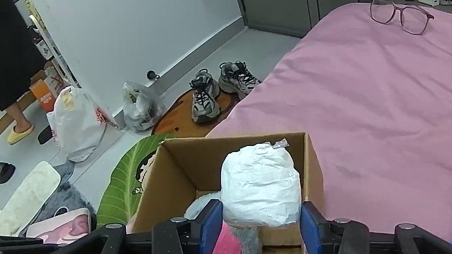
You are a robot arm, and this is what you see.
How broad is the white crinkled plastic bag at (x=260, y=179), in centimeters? 3.7 cm
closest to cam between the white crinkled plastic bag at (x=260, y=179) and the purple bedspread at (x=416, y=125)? the white crinkled plastic bag
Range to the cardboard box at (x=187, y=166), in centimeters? 32.9 cm
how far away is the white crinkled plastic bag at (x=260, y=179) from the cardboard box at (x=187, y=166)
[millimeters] 208 mm
